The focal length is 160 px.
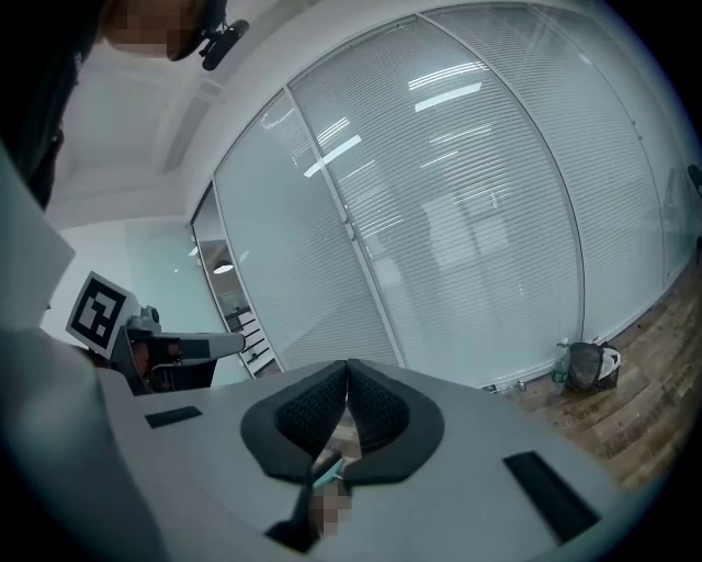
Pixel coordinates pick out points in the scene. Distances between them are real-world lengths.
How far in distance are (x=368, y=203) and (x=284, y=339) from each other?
121.4 centimetres

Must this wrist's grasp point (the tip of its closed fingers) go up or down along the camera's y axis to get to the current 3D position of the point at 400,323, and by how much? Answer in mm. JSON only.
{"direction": "down", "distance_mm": 192}

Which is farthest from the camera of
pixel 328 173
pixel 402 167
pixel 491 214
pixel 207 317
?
pixel 207 317

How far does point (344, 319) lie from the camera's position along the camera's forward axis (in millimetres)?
1007

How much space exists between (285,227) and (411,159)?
844 mm

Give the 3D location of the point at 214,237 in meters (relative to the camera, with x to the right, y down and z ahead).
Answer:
(-2.050, -0.624, 2.069)

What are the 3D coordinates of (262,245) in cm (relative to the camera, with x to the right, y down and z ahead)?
(-65.8, -25.3, 116.0)

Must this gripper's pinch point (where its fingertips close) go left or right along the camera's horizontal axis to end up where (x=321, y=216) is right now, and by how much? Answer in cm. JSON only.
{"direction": "left", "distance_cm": 15.1}

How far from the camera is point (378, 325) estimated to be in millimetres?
923

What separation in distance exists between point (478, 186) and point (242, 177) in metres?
1.625

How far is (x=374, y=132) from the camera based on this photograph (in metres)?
0.688

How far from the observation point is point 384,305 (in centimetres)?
88.4

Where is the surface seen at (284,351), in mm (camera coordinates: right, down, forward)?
(-576, 651, 1348)

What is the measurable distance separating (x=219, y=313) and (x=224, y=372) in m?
0.784

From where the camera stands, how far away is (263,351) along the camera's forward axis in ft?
8.029

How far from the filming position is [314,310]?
1089 millimetres

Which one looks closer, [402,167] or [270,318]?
[402,167]

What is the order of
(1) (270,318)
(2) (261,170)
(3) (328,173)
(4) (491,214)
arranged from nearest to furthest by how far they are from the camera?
(4) (491,214)
(3) (328,173)
(2) (261,170)
(1) (270,318)

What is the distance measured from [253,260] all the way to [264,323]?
22.14 inches

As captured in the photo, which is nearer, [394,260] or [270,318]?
[394,260]

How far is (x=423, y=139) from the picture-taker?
0.612m

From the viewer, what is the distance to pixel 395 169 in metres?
0.703

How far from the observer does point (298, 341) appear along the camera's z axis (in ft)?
4.046

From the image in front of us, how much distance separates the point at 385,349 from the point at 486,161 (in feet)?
3.669

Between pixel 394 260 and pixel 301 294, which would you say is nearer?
pixel 394 260

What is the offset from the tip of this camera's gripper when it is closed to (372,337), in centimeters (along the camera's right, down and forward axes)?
(14.5, 30.1, 85.2)

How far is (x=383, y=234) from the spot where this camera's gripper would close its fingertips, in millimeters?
770
